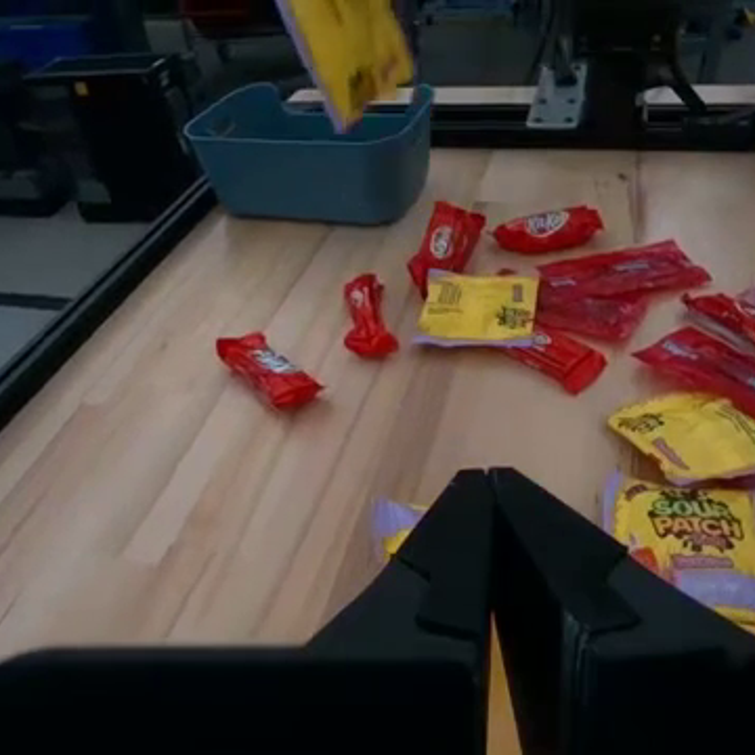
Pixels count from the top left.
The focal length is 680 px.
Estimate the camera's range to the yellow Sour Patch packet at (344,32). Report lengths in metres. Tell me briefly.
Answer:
Estimated at 0.361 meters.
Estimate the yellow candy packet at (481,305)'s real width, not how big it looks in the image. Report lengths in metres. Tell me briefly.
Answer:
Maybe 0.073 meters.
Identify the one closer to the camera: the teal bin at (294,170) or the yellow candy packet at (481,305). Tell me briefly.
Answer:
The yellow candy packet.
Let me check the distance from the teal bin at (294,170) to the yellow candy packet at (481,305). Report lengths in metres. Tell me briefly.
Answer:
That's roughly 0.209 meters.
